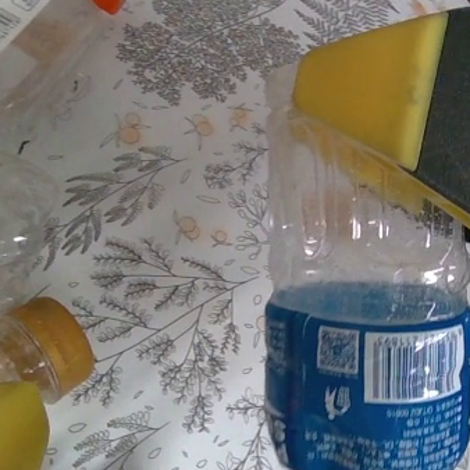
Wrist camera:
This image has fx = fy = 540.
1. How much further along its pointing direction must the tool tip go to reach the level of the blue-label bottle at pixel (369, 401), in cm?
About 2.2 cm.
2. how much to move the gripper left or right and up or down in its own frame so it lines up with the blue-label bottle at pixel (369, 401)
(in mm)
Right by 13 mm; down by 22 mm.
